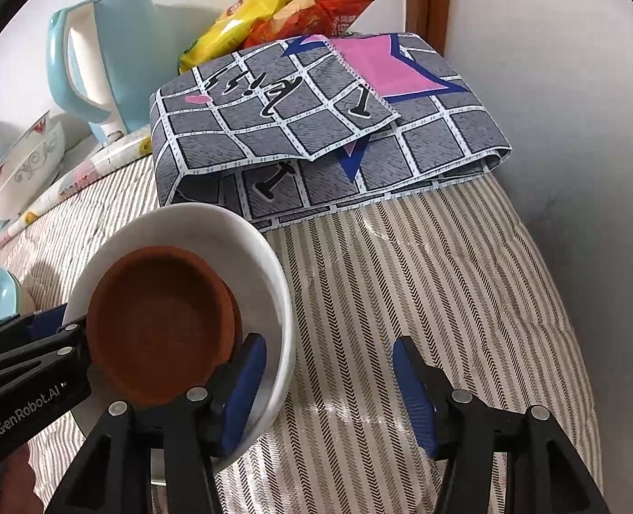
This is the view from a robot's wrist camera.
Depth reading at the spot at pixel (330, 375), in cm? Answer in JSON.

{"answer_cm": 13.2}

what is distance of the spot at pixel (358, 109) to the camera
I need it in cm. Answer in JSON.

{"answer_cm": 18.5}

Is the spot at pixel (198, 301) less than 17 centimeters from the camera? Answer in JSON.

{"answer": true}

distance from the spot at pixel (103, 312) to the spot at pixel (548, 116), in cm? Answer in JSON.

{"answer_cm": 40.3}

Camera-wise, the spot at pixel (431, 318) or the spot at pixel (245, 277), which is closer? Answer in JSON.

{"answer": "spot at pixel (245, 277)"}

